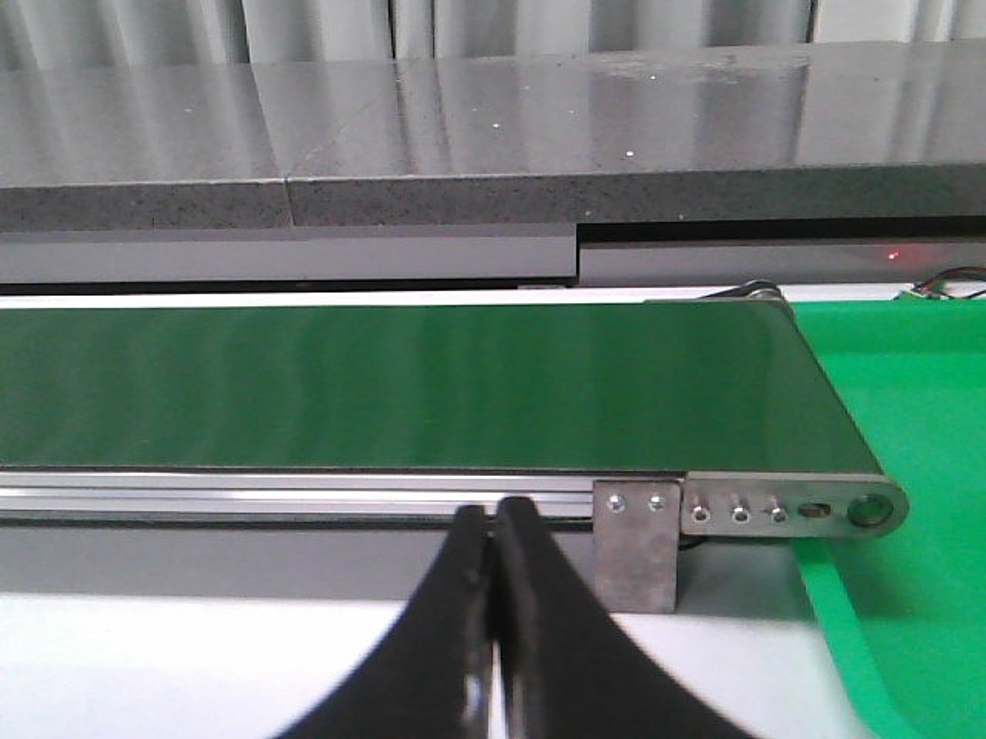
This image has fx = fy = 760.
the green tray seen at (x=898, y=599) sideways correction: 6.5 in right
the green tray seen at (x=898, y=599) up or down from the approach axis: down
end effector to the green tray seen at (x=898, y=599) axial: 6.4 in
